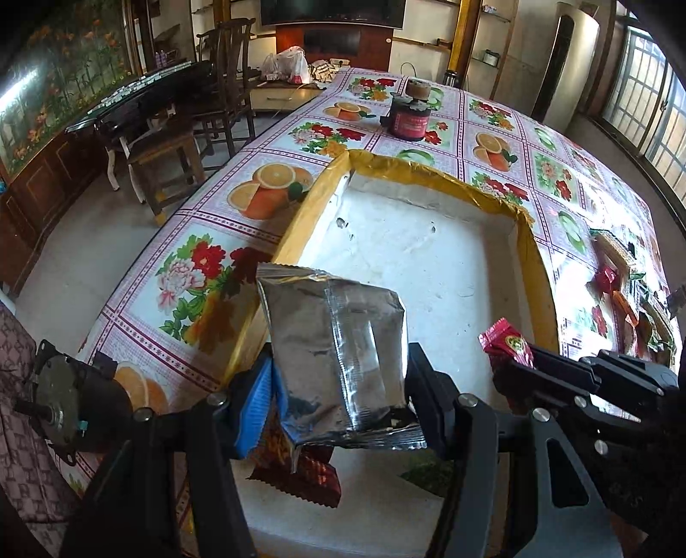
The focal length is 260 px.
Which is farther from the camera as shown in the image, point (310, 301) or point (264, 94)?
point (264, 94)

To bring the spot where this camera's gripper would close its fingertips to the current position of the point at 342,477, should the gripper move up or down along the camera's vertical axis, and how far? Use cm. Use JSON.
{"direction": "down", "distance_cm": 7.3}

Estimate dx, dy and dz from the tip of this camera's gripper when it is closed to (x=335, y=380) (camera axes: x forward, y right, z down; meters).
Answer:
(-0.036, -0.002, 0.001)

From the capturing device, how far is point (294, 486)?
95mm

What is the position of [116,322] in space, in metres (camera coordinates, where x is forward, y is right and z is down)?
(0.152, -0.177, 0.031)

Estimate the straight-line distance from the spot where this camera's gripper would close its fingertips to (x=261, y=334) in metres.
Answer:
0.04

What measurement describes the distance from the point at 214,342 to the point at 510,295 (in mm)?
233

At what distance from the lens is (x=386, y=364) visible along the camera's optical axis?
0.10 m

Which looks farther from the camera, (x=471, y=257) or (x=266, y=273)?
(x=471, y=257)

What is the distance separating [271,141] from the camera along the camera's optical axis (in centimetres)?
29.5

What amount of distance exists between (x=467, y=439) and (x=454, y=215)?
22.1 centimetres

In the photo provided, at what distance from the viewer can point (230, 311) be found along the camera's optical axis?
17.0cm

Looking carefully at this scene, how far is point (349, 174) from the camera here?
0.742ft

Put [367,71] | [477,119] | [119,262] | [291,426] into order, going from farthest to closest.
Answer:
[119,262], [367,71], [477,119], [291,426]

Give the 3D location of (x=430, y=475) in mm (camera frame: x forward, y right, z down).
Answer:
(105, 47, 99)

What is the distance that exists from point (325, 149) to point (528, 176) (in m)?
0.31

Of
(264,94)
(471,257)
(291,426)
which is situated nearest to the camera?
(291,426)

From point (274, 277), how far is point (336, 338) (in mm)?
43

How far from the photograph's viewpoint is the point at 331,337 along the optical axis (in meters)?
0.10

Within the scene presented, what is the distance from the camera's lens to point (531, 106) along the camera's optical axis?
4.274 feet

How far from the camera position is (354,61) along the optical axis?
1676mm

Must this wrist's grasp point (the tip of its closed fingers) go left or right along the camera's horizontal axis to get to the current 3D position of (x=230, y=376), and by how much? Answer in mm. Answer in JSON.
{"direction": "left", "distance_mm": 50}

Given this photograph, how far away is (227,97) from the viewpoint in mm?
1043

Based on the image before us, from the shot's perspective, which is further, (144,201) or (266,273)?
(144,201)

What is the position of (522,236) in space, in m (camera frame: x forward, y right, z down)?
(0.200, 0.168, -0.044)

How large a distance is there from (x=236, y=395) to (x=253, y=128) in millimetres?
1868

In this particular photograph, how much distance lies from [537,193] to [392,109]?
9.69 inches
